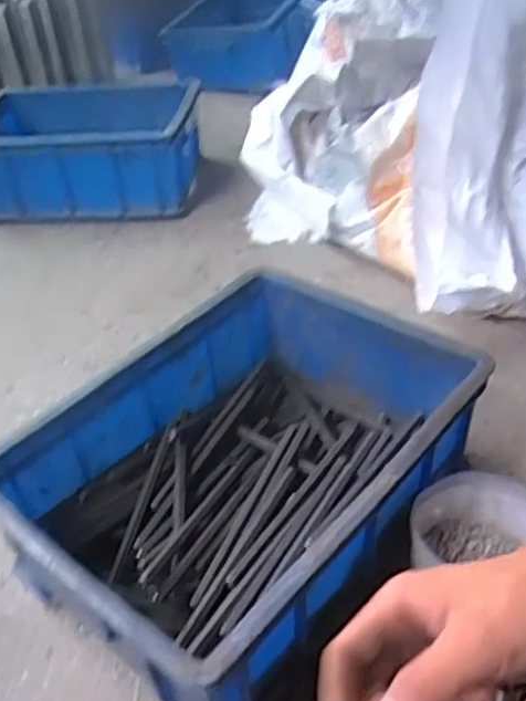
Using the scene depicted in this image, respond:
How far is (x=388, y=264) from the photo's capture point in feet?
3.378

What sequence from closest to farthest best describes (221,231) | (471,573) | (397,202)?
(471,573)
(397,202)
(221,231)

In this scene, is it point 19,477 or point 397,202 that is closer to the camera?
point 19,477

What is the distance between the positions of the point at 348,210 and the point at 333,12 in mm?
383

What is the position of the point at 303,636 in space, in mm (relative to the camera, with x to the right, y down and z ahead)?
(32, 229, 539)

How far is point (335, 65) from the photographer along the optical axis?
4.019ft

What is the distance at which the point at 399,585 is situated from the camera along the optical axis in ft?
1.126

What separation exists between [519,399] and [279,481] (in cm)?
32.1

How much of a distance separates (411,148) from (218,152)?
1.919 feet

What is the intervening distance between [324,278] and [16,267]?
484 millimetres

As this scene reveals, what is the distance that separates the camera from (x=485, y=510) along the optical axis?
0.623 meters

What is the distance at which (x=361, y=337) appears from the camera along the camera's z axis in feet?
2.372

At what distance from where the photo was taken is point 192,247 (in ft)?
3.592

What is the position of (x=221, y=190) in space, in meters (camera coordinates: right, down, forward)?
(-0.081, -0.312, 1.346)

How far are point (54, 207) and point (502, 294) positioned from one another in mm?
785

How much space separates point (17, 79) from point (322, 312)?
1272 millimetres

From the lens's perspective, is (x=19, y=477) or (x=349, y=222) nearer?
(x=19, y=477)

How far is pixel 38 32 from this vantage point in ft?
5.581

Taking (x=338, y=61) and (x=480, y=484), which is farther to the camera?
(x=338, y=61)

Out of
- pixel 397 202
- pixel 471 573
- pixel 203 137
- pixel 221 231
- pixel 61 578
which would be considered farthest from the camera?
pixel 203 137

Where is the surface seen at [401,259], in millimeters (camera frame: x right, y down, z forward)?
(206, -135, 1027)

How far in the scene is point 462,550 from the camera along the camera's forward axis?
61.7cm

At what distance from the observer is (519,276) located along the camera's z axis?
887mm
